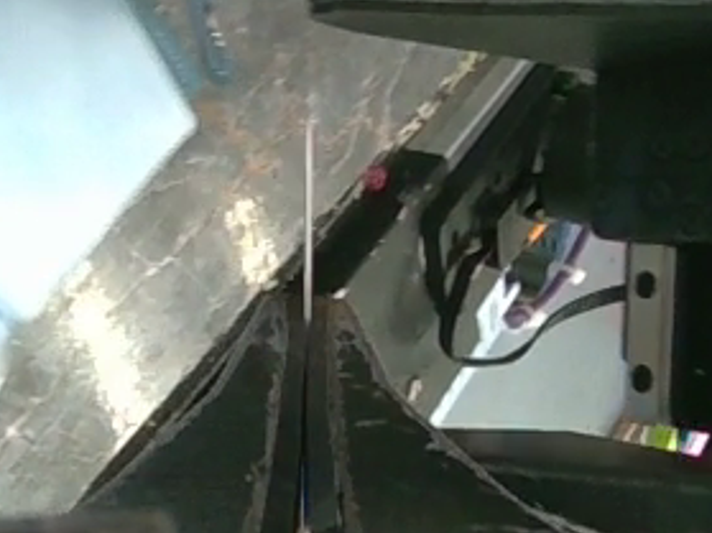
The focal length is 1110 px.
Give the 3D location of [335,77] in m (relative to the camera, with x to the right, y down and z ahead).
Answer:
(-0.007, -0.060, 0.347)

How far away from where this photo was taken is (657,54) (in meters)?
0.217

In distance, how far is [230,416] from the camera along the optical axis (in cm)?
9.9

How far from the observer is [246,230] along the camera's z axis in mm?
327

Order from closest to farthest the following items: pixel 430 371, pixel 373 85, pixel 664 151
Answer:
pixel 664 151
pixel 373 85
pixel 430 371

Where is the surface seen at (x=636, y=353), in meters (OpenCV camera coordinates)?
(0.059, 0.018, 0.238)

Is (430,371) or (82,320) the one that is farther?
(430,371)

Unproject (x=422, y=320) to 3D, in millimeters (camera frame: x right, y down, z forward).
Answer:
(26, 21, 454)

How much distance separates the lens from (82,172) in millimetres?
236

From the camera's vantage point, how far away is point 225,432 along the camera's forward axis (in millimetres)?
95

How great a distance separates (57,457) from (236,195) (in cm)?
8.8

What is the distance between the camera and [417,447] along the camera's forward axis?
9.2 cm

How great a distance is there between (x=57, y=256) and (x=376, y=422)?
158 mm

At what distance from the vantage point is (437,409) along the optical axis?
0.493 m

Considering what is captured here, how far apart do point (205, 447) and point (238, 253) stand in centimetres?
23.7

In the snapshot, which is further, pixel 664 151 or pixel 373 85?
pixel 373 85

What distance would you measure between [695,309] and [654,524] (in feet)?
0.215

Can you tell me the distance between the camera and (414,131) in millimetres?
415

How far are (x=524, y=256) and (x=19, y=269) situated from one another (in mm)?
323

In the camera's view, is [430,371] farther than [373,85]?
Yes

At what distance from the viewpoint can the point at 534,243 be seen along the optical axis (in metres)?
0.533

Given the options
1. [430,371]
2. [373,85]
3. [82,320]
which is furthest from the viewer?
[430,371]
